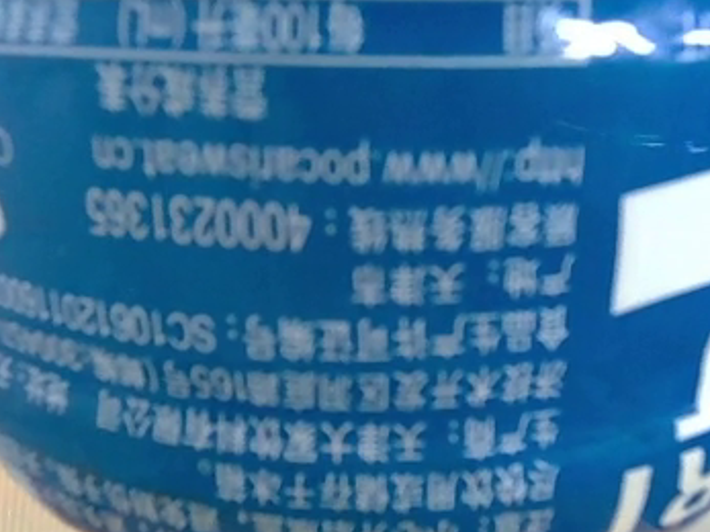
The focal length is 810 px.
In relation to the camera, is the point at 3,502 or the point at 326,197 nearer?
the point at 326,197

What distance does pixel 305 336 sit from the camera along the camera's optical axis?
4.7cm

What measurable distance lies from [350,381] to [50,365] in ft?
0.068

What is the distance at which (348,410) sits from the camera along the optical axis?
4.8cm

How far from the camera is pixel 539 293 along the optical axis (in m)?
0.048

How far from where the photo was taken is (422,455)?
0.049 metres

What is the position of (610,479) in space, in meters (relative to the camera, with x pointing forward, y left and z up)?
(0.052, -0.017, -0.014)

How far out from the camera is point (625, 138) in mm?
46

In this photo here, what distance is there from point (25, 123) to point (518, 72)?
2.9 centimetres

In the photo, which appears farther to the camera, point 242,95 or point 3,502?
point 3,502

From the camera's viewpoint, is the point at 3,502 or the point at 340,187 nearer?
the point at 340,187

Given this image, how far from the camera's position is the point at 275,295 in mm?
47

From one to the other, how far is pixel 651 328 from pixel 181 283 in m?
0.029

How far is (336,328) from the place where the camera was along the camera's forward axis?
0.155 ft

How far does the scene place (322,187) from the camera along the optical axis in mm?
45

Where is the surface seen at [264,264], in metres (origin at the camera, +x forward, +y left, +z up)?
(0.047, 0.005, 0.000)

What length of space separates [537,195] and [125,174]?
0.93 inches

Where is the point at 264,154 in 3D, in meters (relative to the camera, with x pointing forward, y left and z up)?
(0.045, 0.005, 0.006)

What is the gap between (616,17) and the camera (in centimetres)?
4.5
